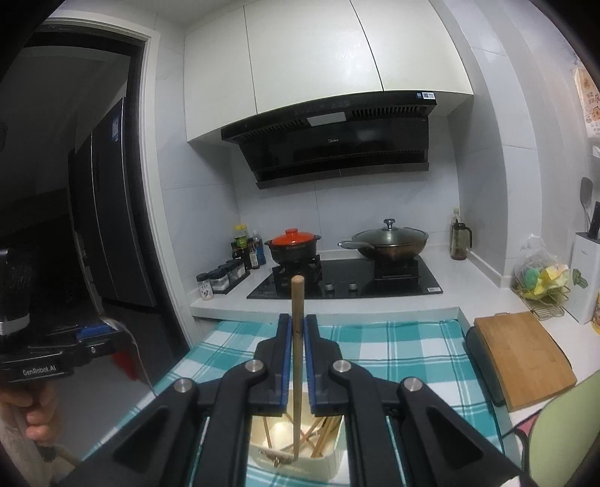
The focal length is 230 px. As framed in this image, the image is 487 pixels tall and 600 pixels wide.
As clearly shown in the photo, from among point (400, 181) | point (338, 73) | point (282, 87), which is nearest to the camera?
point (338, 73)

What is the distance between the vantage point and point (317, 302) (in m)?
0.788

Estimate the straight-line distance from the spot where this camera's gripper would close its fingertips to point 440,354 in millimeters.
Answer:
563

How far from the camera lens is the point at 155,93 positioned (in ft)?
2.146

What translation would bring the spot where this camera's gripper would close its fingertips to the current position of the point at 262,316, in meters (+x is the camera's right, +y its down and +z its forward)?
(-0.121, 0.168, 0.667)

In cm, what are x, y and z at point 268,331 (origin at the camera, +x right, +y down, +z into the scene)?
(-9.3, 24.5, 74.9)

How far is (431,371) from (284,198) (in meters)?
1.079

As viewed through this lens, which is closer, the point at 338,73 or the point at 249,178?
the point at 338,73

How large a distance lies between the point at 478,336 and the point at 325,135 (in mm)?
940

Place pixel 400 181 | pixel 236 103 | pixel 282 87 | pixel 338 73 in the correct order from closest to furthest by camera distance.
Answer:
pixel 338 73
pixel 282 87
pixel 236 103
pixel 400 181

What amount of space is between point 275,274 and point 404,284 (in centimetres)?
53.9

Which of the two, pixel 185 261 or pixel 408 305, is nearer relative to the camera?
pixel 408 305

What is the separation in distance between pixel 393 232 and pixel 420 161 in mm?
406

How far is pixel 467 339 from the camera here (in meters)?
0.454

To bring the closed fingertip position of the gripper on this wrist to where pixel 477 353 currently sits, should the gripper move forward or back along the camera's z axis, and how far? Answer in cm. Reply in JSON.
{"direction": "forward", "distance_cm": 26.1}

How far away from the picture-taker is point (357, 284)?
0.872m

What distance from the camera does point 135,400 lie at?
121.3 centimetres

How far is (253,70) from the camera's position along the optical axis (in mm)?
709

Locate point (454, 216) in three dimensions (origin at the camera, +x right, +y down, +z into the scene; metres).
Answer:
(0.801, -0.217, 0.955)

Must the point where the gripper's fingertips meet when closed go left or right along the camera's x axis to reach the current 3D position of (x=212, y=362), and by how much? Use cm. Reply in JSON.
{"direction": "left", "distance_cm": 25.4}

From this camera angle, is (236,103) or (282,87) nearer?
(282,87)

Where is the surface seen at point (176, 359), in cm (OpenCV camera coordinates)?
(-61.4, 51.4, 98.8)

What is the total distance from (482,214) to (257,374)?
41.18 inches

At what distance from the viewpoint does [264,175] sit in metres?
1.125

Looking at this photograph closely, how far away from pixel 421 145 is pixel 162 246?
45.80 inches

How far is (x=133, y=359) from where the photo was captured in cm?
128.9

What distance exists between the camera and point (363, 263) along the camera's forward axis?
1081mm
